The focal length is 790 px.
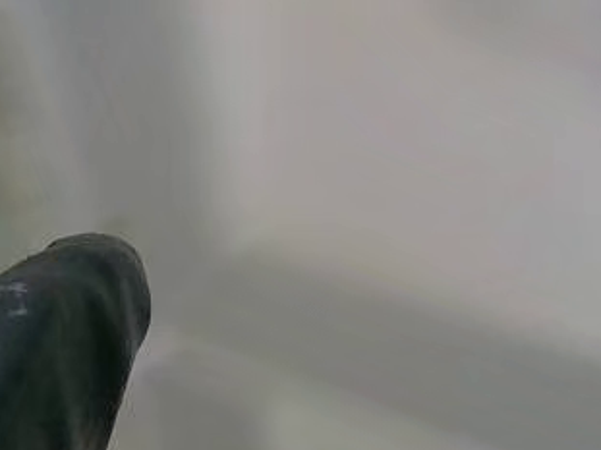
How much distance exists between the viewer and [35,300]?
0.244 ft

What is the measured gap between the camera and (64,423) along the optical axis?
0.075 metres

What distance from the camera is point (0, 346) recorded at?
6.9 centimetres

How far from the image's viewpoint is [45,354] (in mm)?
72

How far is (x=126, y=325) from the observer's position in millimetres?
96

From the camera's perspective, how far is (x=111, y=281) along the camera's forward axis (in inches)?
3.63
